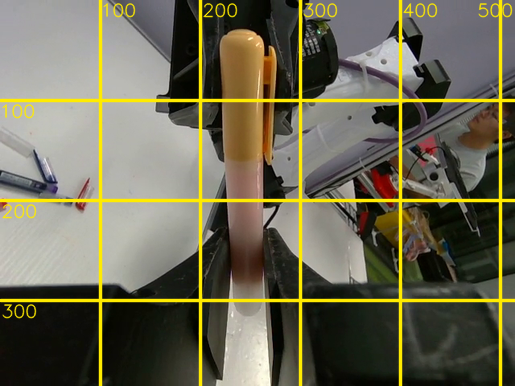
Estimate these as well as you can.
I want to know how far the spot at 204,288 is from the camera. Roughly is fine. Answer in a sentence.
The z-distance from the camera to the spot at 204,288 is 8 centimeters.
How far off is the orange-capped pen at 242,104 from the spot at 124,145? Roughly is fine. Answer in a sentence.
The spot at 124,145 and the orange-capped pen at 242,104 are 47 centimeters apart.
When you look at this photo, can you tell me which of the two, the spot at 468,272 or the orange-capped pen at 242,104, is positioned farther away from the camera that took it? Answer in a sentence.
For the spot at 468,272 versus the orange-capped pen at 242,104, the deeper object is the spot at 468,272.
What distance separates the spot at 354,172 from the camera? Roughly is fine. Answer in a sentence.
The spot at 354,172 appears at a camera distance of 89 centimeters.
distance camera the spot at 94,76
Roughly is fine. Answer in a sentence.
The spot at 94,76 has a depth from the camera of 53 centimeters.
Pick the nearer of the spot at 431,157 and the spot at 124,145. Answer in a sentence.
Out of the spot at 431,157 and the spot at 124,145, closest to the camera is the spot at 124,145.
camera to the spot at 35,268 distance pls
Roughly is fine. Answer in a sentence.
The camera is separated from the spot at 35,268 by 34 centimeters.
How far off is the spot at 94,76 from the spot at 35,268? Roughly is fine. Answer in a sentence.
Measured point to point, the spot at 35,268 and the spot at 94,76 are 34 centimeters apart.
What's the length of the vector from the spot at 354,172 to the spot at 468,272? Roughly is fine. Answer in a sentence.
In the real scene, the spot at 354,172 and the spot at 468,272 are separated by 448 centimeters, point to point.
